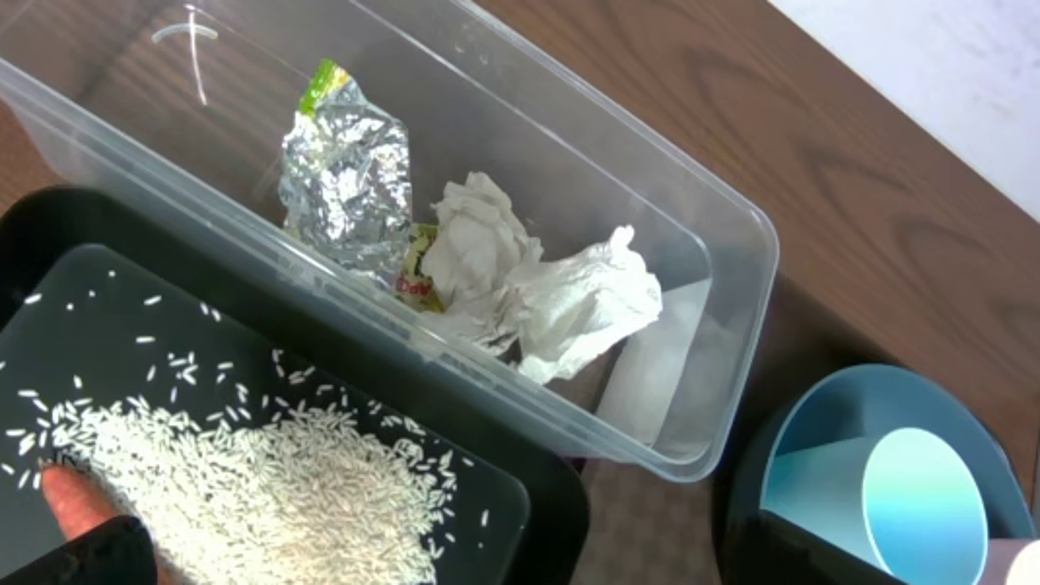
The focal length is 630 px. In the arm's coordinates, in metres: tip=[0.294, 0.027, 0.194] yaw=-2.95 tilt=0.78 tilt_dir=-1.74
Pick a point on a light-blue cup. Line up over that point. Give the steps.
Light-blue cup: pixel (887, 481)
Going straight down, the gripper lands at: (279, 509)
Gap right in the picture ≈ 0.285 m
Gap up in the picture ≈ 0.016 m
Picture right, in the arm's axes = (cos(yaw), sin(yaw)) = (cos(-2.95), sin(-2.95)) = (-0.982, -0.190)
Picture up, in the arm's axes = (-sin(yaw), cos(yaw)) = (0.190, -0.982)
Move = gap right * picture right + gap up * picture up = 0.285 * (-0.982, -0.190) + 0.016 * (0.190, -0.982) = (-0.277, -0.070) m
Goal = tip + move = (0.294, 0.027) + (-0.277, -0.070) = (0.017, -0.043) m
Distance to move = sqrt((-0.277)^2 + (-0.070)^2) = 0.286 m
Lined up before moving (within 0.02 m)? 0.286 >= 0.02, so no
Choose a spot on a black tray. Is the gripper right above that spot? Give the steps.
Black tray: pixel (74, 251)
Going straight down, the gripper lands at: (279, 509)
Gap right in the picture ≈ -0.096 m
Gap up in the picture ≈ 0.106 m
Picture right, in the arm's axes = (cos(yaw), sin(yaw)) = (cos(-2.95), sin(-2.95)) = (-0.982, -0.190)
Picture up, in the arm's axes = (-sin(yaw), cos(yaw)) = (0.190, -0.982)
Move = gap right * picture right + gap up * picture up = -0.096 * (-0.982, -0.190) + 0.106 * (0.190, -0.982) = (0.114, -0.086) m
Goal = tip + move = (0.294, 0.027) + (0.114, -0.086) = (0.408, -0.059) m
Distance to move = sqrt(0.114^2 + (-0.086)^2) = 0.143 m
Lined up (within 0.02 m)? 0.143 >= 0.02, so no
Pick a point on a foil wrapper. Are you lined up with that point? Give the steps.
Foil wrapper: pixel (346, 140)
Going straight down, the gripper lands at: (279, 509)
Gap right in the picture ≈ 0.013 m
Gap up in the picture ≈ 0.160 m
Picture right, in the arm's axes = (cos(yaw), sin(yaw)) = (cos(-2.95), sin(-2.95)) = (-0.982, -0.190)
Picture up, in the arm's axes = (-sin(yaw), cos(yaw)) = (0.190, -0.982)
Move = gap right * picture right + gap up * picture up = 0.013 * (-0.982, -0.190) + 0.160 * (0.190, -0.982) = (0.018, -0.160) m
Goal = tip + move = (0.294, 0.027) + (0.018, -0.160) = (0.312, -0.133) m
Distance to move = sqrt(0.018^2 + (-0.160)^2) = 0.161 m
Lined up (within 0.02 m)? 0.161 >= 0.02, so no
